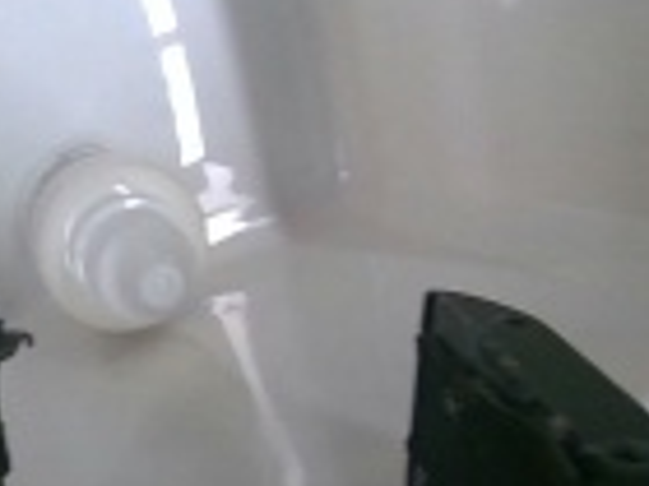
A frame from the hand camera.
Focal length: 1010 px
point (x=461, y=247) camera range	0.198 meters.
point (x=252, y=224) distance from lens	0.228 meters.
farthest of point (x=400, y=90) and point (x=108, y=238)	Point (x=400, y=90).
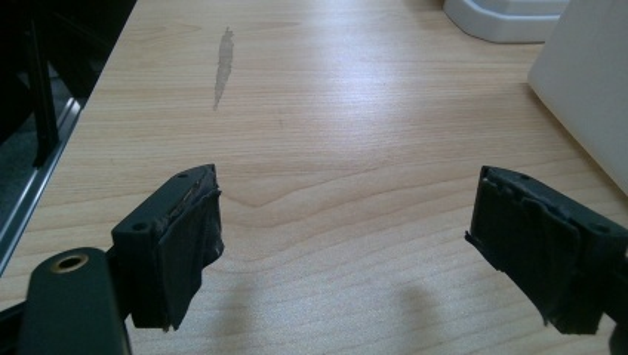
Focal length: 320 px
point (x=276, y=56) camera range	0.204 meters.
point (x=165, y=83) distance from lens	0.183 meters.
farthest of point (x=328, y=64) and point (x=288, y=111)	Point (x=328, y=64).
